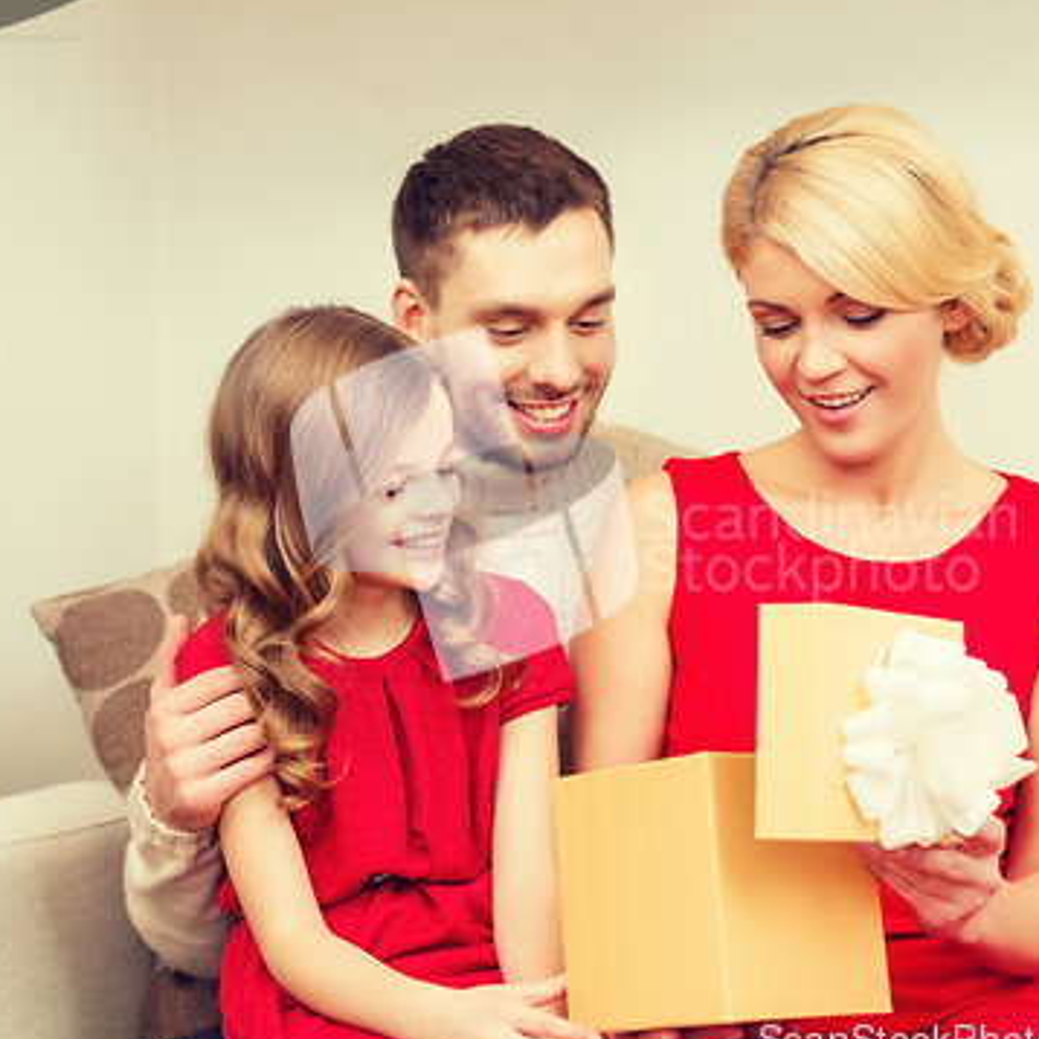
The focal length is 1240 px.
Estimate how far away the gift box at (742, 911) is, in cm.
79.2
